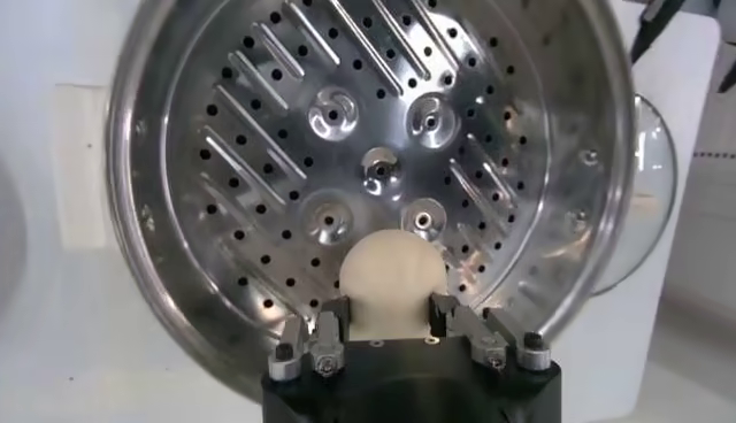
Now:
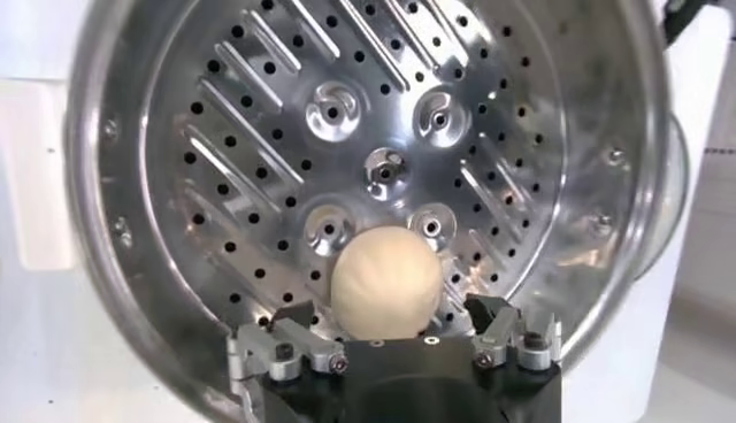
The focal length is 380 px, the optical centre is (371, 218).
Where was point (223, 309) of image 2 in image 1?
[232, 291]
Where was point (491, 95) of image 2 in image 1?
[479, 100]
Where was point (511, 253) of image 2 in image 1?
[497, 246]
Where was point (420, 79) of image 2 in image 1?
[413, 85]
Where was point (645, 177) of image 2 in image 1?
[615, 177]
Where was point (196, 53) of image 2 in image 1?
[211, 61]
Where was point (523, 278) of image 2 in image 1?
[509, 269]
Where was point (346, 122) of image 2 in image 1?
[345, 123]
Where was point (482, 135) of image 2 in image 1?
[470, 136]
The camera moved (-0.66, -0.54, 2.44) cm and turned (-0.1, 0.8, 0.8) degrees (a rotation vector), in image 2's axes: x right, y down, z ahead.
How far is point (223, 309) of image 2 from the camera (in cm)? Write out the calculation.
Match in image 1: (232, 291)
Lens distortion: small
With the camera's turn undone = (232, 291) rotated by (0.1, -0.8, -0.8) degrees = (227, 293)
Shift in y = 293 − 309 = -16 px
Pixels from centre = 293 − 218 = 75 px
Depth = (focal length × move down − pixels from centre × move ahead) ÷ shift = (380 × (-0.54) − 75 × 2.44) ÷ (-16) = (-205.2 − 183) ÷ (-16) = -388.2 ÷ (-16) = 24.3 cm
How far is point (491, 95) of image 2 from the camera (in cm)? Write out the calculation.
Match in image 1: (479, 100)
Lens distortion: small
With the camera's turn undone = (479, 100) rotated by (0.1, -0.8, -0.8) degrees = (472, 98)
Shift in x = 472 − 491 = -19 px
Pixels from centre = 472 − 371 = 101 px
Depth = (focal length × move right − pixels from centre × move ahead) ÷ shift = (380 × (-0.66) − 101 × 2.44) ÷ (-19) = (-250.8 − 246.44) ÷ (-19) = -497.24 ÷ (-19) = 26.2 cm
